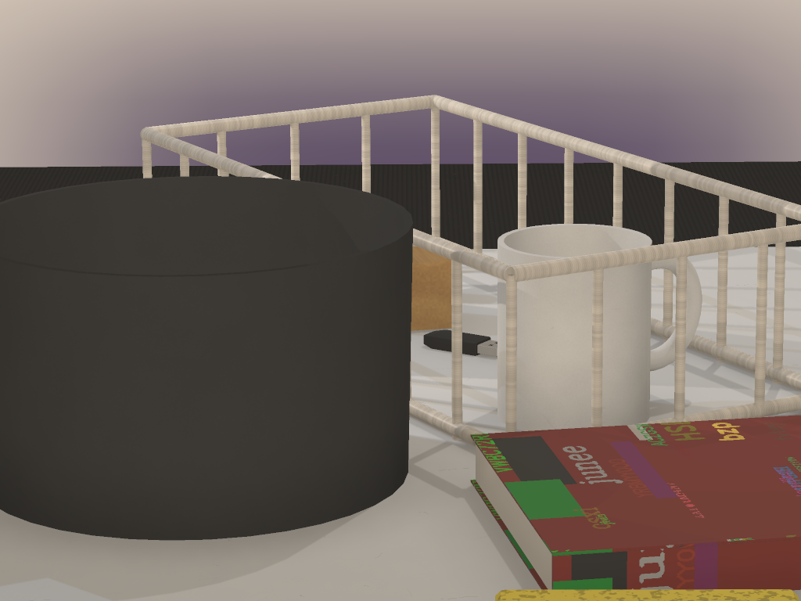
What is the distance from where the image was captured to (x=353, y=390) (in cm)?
130.3

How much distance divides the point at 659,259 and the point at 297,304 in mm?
206

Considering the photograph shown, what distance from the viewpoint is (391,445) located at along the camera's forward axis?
4.385 ft

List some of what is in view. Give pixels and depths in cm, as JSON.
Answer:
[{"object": "plug", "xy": [469, 343], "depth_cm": 156.6}, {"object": "mug", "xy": [569, 329], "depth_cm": 141.5}]

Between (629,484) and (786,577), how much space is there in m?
0.094

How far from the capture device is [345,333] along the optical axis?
4.240 ft

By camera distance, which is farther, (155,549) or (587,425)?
(587,425)

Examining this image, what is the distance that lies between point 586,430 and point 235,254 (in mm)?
202

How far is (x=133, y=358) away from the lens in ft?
4.152

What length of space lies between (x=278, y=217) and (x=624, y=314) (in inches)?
6.67

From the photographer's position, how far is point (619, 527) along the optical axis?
48.39 inches

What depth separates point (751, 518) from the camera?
48.76 inches

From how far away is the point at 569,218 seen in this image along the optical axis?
5.448 feet

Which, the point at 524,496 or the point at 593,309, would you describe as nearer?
the point at 524,496

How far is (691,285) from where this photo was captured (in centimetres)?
147.6

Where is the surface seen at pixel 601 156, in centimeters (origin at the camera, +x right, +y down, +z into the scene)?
(10.7, -7.7, 162.0)

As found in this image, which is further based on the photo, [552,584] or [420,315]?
[420,315]

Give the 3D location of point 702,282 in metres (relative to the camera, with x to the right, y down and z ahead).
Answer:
(0.170, -0.010, 1.716)
